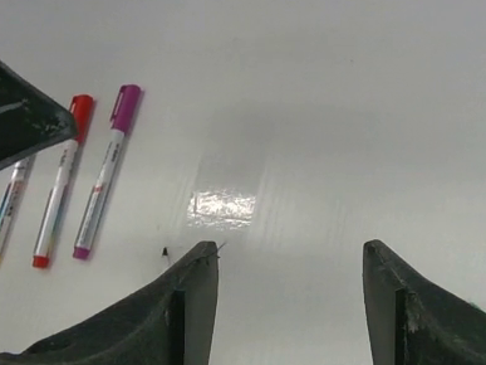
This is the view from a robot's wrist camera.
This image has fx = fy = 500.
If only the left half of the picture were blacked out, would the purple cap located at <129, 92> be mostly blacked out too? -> Yes
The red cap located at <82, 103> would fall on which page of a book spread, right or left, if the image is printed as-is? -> Left
